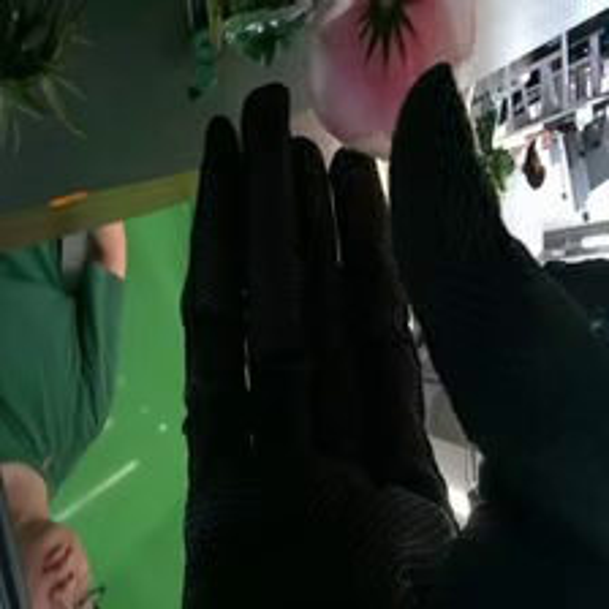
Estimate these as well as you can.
By my estimate, the surface at (175, 161) is 275 millimetres from the camera.
The depth of the surface at (74, 159) is 219 millimetres.
In this image, the depth of the surface at (91, 110) is roughly 206 millimetres.
Looking at the surface at (186, 161) and the surface at (96, 545), the camera sits closer to the surface at (186, 161).
The distance between the camera and the surface at (31, 439) comes out to 647 millimetres.
The depth of the surface at (96, 460) is 1065 millimetres.
The surface at (96, 460) and the surface at (96, 545) are 179 millimetres apart.
Measured in 3D, the distance from the surface at (175, 161) to the surface at (74, 159) is 76 millimetres.
